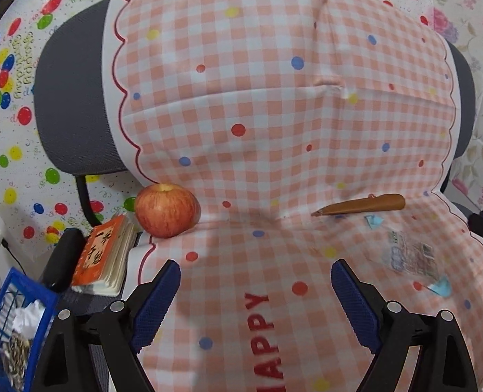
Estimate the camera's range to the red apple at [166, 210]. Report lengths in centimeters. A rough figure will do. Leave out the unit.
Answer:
24
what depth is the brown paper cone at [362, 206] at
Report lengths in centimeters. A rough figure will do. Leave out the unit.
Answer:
27
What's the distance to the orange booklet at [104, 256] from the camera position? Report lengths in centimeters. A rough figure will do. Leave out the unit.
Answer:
20
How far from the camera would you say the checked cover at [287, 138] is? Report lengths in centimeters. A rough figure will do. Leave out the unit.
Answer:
23
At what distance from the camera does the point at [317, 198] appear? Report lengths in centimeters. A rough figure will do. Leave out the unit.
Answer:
31
